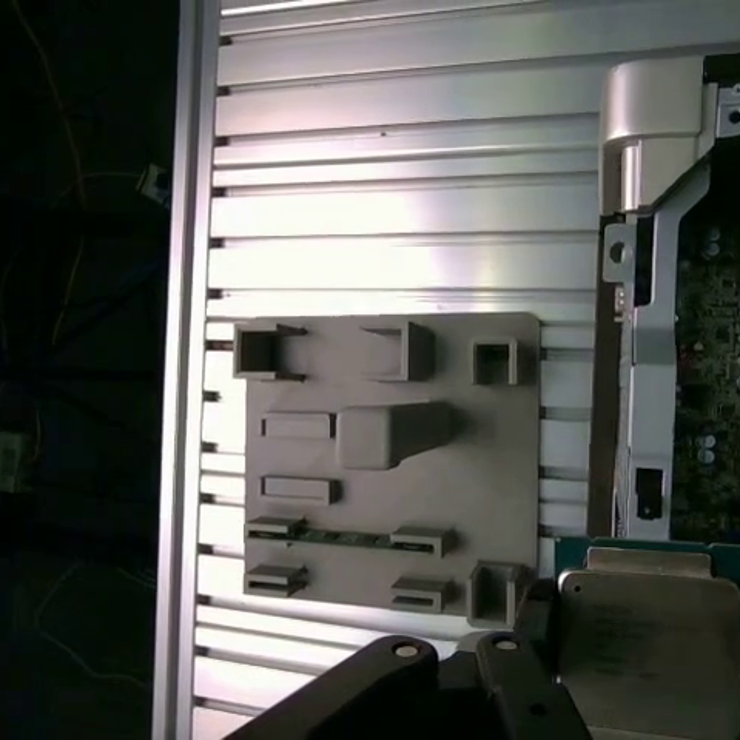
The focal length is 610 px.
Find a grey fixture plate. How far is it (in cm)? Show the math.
Location: (461, 494)
Edge pixels: (247, 468), (537, 468)
Size in the image = 537 - 247 = 290 px
Real size: about 21.0 cm
Distance from the camera = focal length * real size / size in the image = 610 * 21.0 / 290 = 44.2 cm
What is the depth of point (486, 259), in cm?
41.3
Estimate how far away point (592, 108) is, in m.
0.396
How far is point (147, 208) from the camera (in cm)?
132.4
